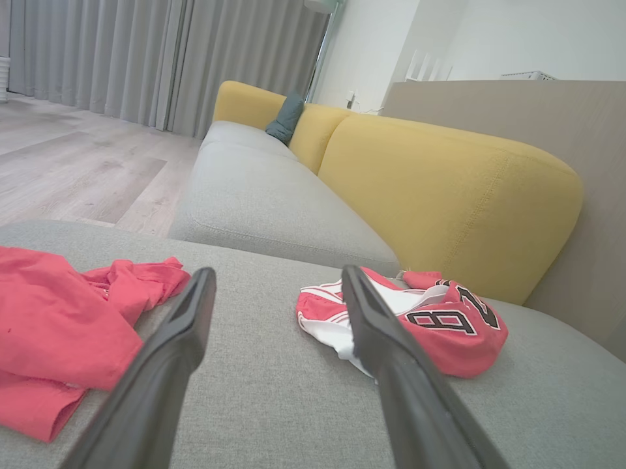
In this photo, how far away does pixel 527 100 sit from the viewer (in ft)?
3.453

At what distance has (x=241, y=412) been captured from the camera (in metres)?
0.233

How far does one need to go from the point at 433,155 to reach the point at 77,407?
3.004 feet

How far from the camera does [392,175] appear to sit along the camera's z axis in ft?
3.444

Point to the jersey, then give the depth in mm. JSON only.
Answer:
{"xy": [446, 339], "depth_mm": 339}

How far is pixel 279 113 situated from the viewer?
8.520ft

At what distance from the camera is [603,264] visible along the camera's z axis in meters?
0.762

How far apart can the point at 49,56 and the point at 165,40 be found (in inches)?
46.72

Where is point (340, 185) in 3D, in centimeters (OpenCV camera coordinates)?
(11.5, -21.5, 143.0)

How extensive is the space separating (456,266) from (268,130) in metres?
2.066

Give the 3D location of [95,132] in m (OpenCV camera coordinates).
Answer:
(-1.767, -0.840, 2.413)

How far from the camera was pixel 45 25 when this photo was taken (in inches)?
110.29

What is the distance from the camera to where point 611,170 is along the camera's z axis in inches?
31.21

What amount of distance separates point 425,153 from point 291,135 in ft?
5.540

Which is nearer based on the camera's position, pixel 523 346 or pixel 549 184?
pixel 523 346

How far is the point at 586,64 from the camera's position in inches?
47.32

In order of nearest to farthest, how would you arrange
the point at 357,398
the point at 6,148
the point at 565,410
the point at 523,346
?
the point at 357,398 < the point at 565,410 < the point at 523,346 < the point at 6,148

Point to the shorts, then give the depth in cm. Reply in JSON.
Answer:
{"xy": [10, 320], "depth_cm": 19.6}

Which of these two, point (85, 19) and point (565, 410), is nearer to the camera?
point (565, 410)
